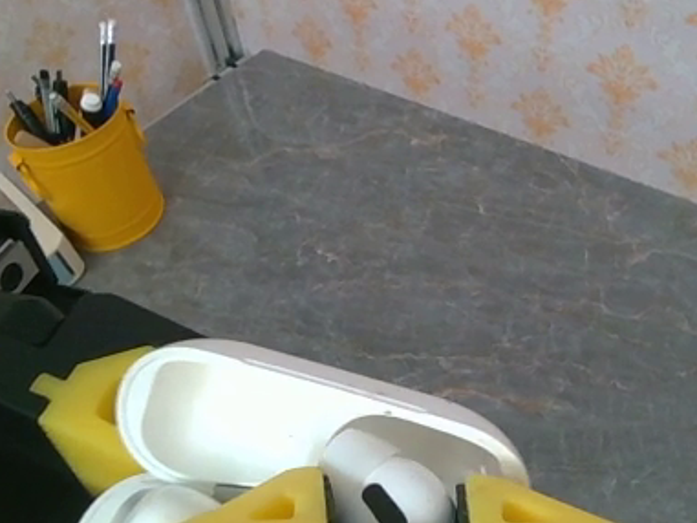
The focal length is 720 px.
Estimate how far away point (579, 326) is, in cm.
52.9
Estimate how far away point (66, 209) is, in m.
0.600
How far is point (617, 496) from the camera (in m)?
0.437
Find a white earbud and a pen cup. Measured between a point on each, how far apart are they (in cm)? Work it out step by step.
White earbud: at (394, 509), depth ≈ 8.5 cm
Pen cup: at (94, 180), depth ≈ 58.4 cm
Offset in the image plane ≈ 26.6 cm
Depth offset = 58.4 - 8.5 = 49.9 cm
Distance = sqrt(offset in the image plane^2 + depth offset^2) = sqrt(26.6^2 + 49.9^2) = 56.5 cm
